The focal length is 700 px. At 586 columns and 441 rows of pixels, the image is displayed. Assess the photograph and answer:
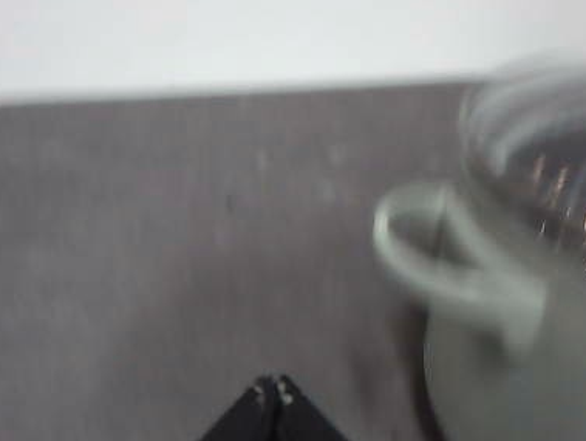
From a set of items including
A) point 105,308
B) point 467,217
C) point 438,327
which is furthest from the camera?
point 105,308

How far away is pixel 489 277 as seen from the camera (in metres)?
0.224

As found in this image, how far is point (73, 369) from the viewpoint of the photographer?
1.207 ft

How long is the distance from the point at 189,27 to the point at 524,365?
0.608 metres

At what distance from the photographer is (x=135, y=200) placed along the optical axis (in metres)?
0.542

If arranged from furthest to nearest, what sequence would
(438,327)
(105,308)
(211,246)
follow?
(211,246), (105,308), (438,327)

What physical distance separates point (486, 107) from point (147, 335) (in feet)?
0.715

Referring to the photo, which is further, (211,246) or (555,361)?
(211,246)

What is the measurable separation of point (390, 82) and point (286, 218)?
1.114ft

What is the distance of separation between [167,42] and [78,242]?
33.4cm

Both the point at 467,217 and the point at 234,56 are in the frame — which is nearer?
the point at 467,217

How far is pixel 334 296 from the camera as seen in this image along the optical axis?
42.4cm

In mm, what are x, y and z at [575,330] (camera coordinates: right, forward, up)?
(81, 202, -32)

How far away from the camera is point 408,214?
0.265m

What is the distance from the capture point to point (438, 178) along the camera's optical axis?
1.852 feet

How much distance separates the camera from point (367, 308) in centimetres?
41.2

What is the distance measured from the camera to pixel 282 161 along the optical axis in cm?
60.1

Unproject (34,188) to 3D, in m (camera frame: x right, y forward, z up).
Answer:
(-0.208, 0.563, 0.026)

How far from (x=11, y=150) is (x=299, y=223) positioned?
0.299 m

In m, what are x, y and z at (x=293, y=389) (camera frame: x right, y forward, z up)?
(0.000, 0.126, -0.031)

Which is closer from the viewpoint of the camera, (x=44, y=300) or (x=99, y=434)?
(x=99, y=434)

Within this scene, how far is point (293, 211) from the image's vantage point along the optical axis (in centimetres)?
52.3

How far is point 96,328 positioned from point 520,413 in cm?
25.2
